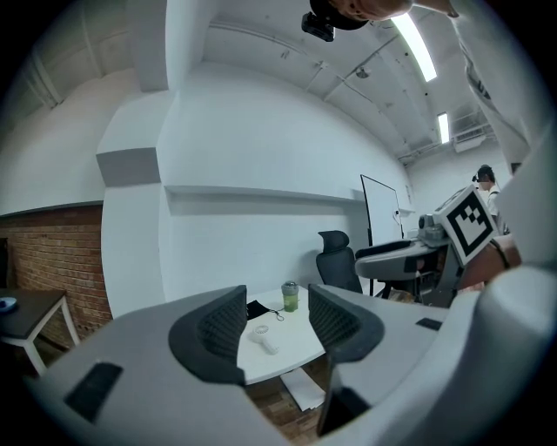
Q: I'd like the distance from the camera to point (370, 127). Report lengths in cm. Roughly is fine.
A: 205
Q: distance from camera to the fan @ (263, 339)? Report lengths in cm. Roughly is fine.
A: 38
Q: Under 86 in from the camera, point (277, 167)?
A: Yes
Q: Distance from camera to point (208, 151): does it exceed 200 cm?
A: No
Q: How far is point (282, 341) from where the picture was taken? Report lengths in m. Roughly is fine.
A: 0.39
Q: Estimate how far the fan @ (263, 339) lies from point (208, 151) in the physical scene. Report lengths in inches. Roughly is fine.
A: 41
